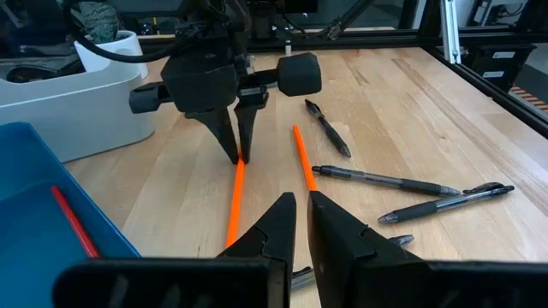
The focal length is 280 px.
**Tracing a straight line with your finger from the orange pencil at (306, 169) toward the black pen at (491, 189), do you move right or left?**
Right

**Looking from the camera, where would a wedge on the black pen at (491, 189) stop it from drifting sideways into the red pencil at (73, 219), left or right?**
Left

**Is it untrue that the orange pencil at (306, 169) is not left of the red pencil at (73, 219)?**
No

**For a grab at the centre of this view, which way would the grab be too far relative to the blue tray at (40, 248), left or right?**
Right

